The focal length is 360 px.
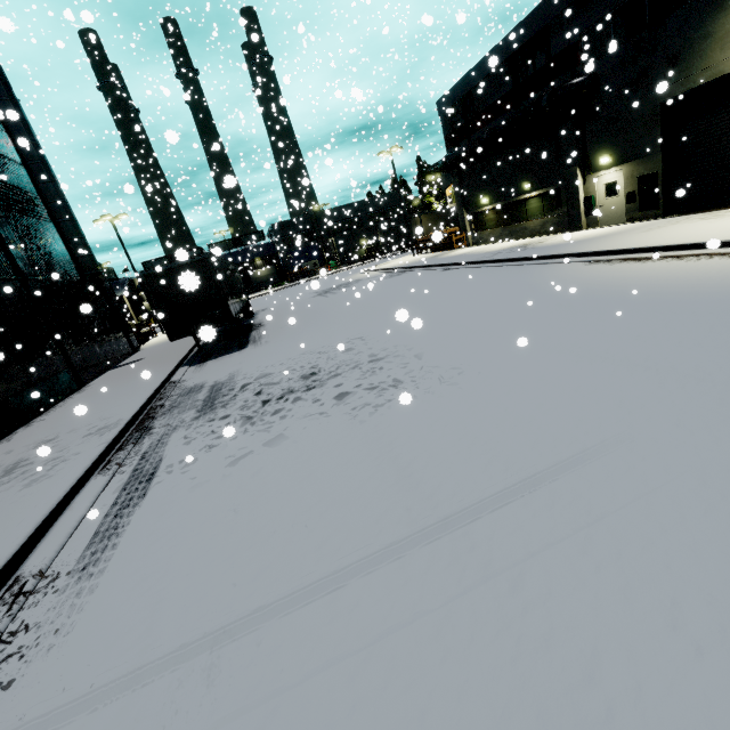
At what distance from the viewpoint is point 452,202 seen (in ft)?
201

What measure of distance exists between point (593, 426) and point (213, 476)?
17.2 ft

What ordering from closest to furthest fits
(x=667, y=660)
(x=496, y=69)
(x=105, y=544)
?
(x=667, y=660) < (x=105, y=544) < (x=496, y=69)

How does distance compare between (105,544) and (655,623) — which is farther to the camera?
(105,544)

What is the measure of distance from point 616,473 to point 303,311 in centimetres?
1959

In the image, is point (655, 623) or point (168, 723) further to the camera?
point (168, 723)

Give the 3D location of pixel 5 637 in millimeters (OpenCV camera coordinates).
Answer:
(-3603, 2724, 3654)

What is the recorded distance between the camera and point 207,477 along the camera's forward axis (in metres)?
5.64

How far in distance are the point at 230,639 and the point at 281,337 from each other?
1343 cm

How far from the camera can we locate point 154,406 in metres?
10.2

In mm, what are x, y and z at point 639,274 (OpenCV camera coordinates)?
(7163, -2368, 9531)

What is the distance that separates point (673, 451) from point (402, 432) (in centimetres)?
299

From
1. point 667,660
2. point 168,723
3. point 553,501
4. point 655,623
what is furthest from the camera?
point 553,501

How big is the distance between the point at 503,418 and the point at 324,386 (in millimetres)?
4259

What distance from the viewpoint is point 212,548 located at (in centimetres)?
404

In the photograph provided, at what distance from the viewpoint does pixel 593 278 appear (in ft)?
34.0

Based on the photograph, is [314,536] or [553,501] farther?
[314,536]

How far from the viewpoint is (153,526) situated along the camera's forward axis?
188 inches

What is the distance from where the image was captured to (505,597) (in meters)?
2.64

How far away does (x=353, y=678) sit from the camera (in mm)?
2414

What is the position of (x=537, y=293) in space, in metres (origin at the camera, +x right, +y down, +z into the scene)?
(4.98, -2.06, 10.52)

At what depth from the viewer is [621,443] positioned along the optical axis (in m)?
3.81

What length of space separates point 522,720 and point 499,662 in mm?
295
